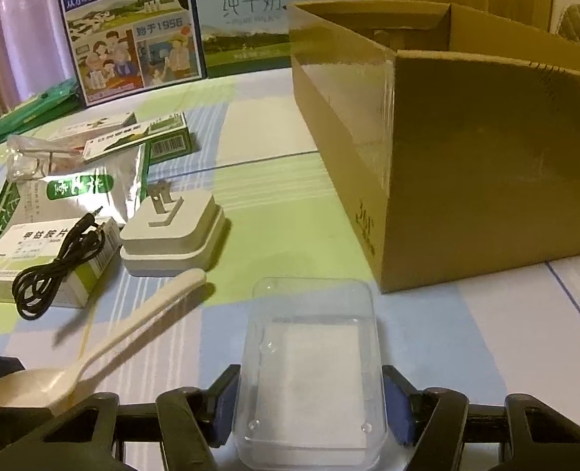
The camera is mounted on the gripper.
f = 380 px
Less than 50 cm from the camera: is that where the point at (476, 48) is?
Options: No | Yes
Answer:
Yes
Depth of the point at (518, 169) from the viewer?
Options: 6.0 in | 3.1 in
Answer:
6.0 in
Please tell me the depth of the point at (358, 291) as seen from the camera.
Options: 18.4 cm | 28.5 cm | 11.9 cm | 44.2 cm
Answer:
18.4 cm
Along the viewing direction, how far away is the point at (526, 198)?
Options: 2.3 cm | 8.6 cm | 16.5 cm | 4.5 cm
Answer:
16.5 cm
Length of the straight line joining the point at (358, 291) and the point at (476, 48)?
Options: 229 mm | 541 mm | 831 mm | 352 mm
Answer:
352 mm
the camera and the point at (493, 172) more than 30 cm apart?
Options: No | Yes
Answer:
No
